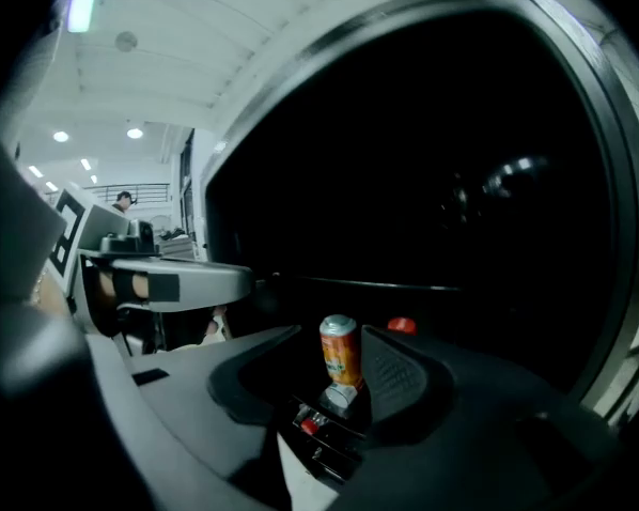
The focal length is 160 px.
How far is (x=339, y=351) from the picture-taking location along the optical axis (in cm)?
23.6

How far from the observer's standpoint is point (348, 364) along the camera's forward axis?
23.8cm

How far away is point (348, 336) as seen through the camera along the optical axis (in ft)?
0.77

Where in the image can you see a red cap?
(402, 326)

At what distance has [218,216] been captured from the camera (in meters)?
0.22

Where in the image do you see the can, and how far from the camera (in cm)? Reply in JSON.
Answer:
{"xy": [341, 354], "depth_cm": 23.6}

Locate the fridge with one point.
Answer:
(627, 256)

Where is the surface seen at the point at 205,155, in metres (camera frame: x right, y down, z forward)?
(-1.820, -1.545, 2.028)

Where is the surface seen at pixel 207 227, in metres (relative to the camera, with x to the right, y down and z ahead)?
(-0.161, -0.039, 0.209)

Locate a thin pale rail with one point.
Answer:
(391,285)

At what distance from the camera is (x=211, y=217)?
0.692 ft

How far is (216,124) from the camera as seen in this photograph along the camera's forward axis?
1.71 m

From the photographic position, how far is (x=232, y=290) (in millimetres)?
116

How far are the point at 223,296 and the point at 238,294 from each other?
1.2 cm

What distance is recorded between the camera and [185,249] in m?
1.90
